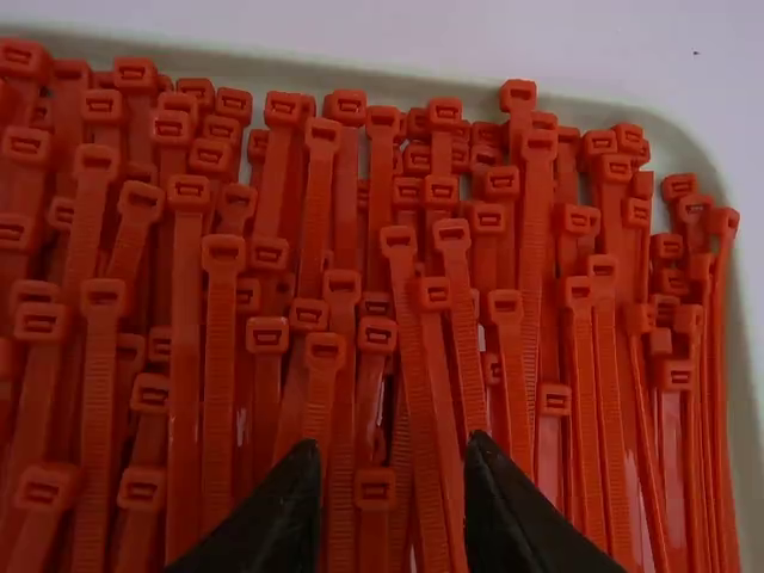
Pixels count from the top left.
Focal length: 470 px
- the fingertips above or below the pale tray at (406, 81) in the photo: below
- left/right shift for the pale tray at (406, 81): 0.4 centimetres right
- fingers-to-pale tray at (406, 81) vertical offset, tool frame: 6.8 centimetres up
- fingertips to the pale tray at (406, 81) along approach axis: 7.4 centimetres
